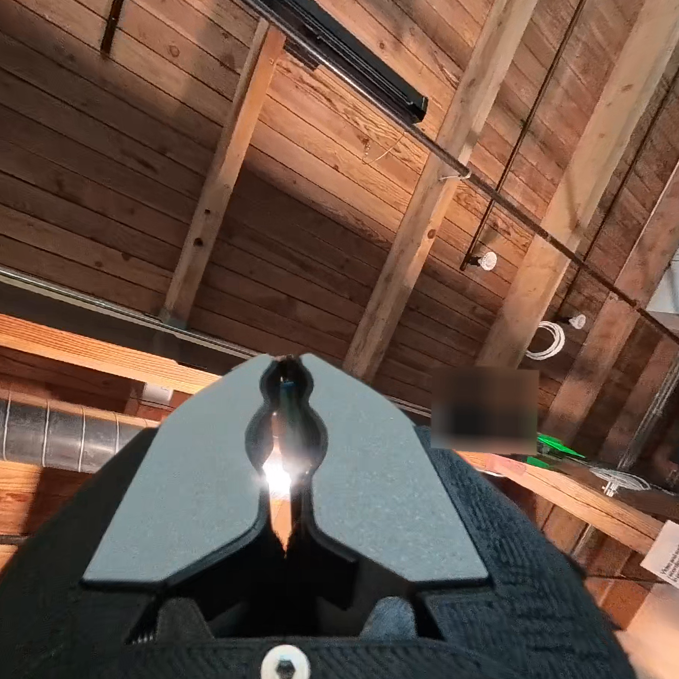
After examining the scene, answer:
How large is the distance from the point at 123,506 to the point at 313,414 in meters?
0.05

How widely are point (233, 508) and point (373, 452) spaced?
0.105ft

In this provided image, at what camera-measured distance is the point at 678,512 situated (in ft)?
15.91

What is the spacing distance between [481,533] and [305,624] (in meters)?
0.04

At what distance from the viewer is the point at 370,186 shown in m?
2.73

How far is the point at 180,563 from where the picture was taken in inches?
2.32

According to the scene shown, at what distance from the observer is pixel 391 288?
2743 millimetres

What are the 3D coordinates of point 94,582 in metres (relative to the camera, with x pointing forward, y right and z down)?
(0.054, -0.037, 0.037)

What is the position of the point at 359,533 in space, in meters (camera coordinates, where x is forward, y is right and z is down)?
(0.067, 0.003, 0.034)

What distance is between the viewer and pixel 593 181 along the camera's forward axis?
336.2 cm

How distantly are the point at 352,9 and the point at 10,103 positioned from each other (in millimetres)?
1778

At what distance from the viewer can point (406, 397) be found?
10.740 ft

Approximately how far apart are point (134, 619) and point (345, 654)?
3.0 cm

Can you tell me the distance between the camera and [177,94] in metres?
2.07

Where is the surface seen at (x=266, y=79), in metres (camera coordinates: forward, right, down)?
(2.018, -0.354, -1.163)

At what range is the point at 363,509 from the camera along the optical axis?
72 millimetres

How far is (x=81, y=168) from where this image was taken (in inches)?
75.20
